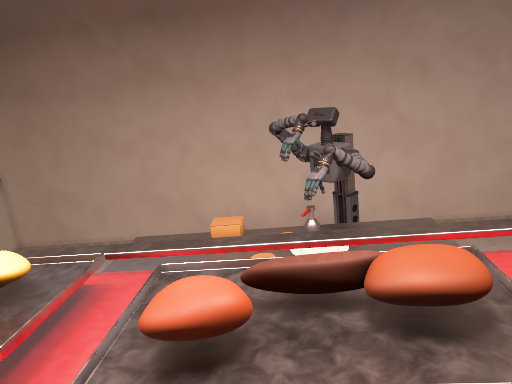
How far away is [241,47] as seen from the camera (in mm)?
4026

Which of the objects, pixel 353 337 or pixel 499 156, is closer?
pixel 353 337

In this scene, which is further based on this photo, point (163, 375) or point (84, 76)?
point (84, 76)

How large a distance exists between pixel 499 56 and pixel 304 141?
6.587 ft

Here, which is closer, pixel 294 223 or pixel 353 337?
pixel 353 337

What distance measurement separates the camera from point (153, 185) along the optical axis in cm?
450.1

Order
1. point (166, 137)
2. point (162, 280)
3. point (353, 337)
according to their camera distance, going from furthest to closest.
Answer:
point (166, 137)
point (162, 280)
point (353, 337)

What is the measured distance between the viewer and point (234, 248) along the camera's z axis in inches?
57.33

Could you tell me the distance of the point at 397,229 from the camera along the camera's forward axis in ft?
4.725

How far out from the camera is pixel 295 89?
4087mm

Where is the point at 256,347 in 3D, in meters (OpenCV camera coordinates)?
(0.001, 0.331, 0.856)

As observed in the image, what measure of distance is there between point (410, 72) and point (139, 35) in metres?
2.738

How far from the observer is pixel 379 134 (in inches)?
162.63

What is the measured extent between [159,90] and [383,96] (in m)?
2.301

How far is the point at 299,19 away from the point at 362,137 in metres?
1.328

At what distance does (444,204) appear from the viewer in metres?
4.263

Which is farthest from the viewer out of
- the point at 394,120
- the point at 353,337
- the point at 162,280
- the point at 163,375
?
the point at 394,120

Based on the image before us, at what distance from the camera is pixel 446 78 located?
154.78 inches

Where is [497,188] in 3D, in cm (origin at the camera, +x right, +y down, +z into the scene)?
(250.7, -3.6, 416.9)

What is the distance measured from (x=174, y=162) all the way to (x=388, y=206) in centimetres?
237.1

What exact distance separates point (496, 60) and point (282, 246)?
11.745ft

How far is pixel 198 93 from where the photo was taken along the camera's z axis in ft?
13.732

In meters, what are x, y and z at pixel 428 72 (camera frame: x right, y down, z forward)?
(1.689, -1.170, 3.932)
